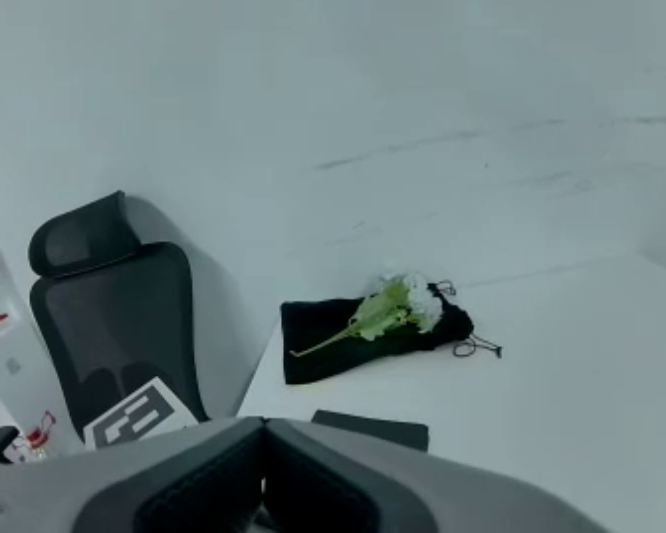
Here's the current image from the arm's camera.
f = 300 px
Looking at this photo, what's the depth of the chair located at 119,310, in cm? Estimated at 61.4 cm.
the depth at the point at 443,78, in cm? 52.2 cm, roughly.
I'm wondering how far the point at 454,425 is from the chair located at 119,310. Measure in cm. Around 73.5 cm, point to point.
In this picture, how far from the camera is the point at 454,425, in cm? Close to 35.0 cm.
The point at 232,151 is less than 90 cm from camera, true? Yep
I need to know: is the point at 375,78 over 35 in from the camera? Nope
